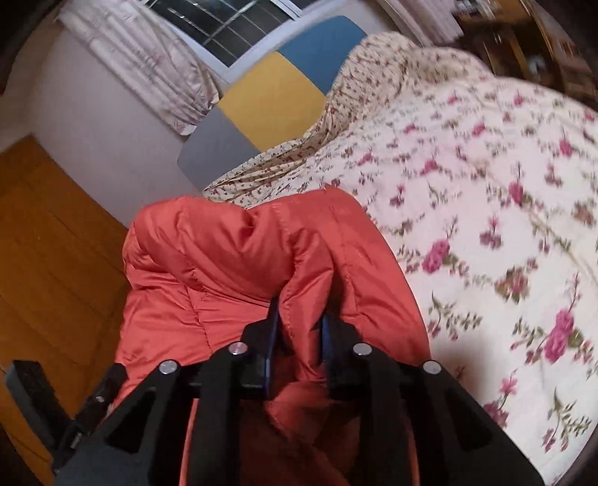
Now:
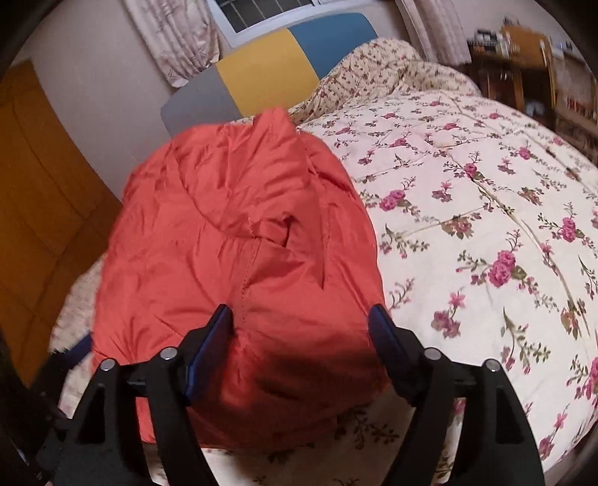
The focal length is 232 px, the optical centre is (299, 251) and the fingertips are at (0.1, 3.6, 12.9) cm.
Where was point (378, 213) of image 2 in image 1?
[422, 279]
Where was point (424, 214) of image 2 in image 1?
[474, 273]
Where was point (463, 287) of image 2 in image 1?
[516, 369]
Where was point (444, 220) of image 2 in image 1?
[497, 277]
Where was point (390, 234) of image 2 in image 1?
[438, 308]
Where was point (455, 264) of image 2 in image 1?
[510, 339]
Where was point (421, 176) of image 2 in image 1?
[464, 213]
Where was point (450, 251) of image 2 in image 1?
[504, 322]
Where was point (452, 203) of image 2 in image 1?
[503, 249]
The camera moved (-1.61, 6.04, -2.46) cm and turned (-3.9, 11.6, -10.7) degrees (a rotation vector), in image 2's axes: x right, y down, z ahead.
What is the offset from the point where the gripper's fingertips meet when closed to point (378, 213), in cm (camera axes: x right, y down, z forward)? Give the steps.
In image 1: (422, 279)
Lens distortion: too large to triangulate
Estimated depth: about 20.8 cm
Right of the camera: about 7.5 cm
Down from the camera: about -3.6 cm
From the fingertips = (right, down, depth) - fingertips = (7.5, -3.6, 20.8) - (0.1, 3.6, 12.9) = (7.4, -7.2, 7.9) cm
Between the fingers? no
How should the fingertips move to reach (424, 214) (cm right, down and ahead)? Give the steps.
In image 1: (474, 273)
Lens distortion: too large to triangulate
Estimated depth: about 18.4 cm
Right of the camera: about 11.2 cm
Down from the camera: about -3.3 cm
From the fingertips = (right, down, depth) - fingertips = (11.2, -3.3, 18.4) - (0.1, 3.6, 12.9) = (11.1, -6.9, 5.5) cm
Between the fingers? no
